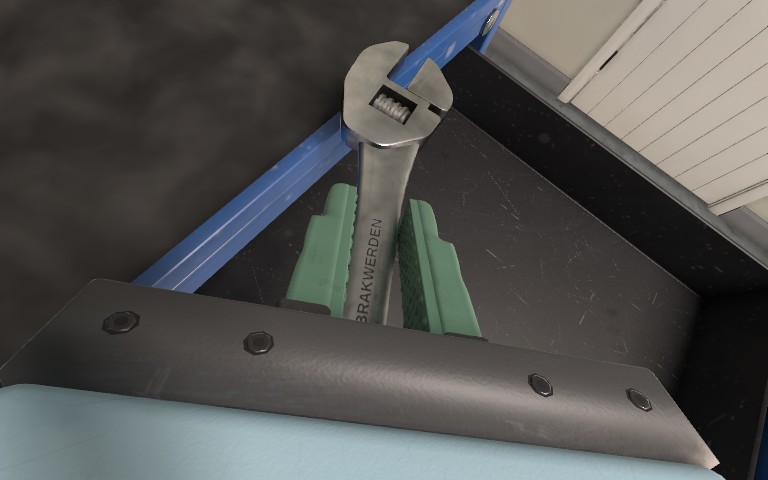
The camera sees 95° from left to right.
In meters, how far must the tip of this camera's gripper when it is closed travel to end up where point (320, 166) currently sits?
0.075

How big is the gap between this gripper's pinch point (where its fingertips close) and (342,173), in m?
0.197

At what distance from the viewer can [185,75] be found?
200 millimetres

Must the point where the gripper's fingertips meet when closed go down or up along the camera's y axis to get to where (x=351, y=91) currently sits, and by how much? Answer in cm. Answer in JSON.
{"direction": "up", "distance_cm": 5.8}

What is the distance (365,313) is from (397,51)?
0.444 feet

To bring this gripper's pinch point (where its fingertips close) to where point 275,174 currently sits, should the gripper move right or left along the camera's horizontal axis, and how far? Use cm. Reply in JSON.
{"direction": "left", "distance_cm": 5.2}

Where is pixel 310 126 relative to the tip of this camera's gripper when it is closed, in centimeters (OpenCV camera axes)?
(-4.0, -5.4, 5.2)

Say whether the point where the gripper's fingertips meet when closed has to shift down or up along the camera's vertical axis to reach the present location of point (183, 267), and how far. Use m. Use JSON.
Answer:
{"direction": "down", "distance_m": 0.024}

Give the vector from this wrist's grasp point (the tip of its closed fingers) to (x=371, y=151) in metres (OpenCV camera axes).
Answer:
(-0.003, -0.029, 0.009)

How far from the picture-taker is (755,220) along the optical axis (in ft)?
5.010

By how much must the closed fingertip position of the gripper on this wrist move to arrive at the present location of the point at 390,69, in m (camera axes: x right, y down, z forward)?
(0.006, -0.074, 0.026)

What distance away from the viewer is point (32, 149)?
16.8 centimetres

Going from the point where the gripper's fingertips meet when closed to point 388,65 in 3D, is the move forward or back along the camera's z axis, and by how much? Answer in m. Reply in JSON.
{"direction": "forward", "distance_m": 0.026}

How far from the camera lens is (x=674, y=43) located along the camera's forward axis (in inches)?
51.06

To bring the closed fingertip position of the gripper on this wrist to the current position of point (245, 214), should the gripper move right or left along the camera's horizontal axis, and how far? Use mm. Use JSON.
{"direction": "left", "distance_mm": 65}

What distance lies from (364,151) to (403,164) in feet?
0.062

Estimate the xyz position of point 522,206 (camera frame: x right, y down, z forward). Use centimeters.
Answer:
(14.4, -3.5, 36.7)

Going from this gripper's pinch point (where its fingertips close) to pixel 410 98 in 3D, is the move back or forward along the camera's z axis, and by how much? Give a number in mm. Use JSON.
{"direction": "forward", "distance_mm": 22}

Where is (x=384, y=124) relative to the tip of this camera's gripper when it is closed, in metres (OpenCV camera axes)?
(0.003, -0.042, 0.013)
